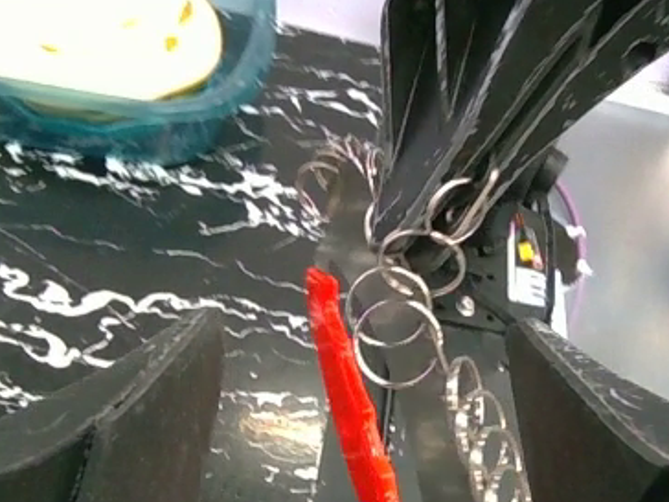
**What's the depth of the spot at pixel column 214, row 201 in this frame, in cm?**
58.5 centimetres

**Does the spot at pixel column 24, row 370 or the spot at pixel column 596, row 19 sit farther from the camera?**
The spot at pixel column 24, row 370

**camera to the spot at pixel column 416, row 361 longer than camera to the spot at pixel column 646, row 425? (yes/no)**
Yes

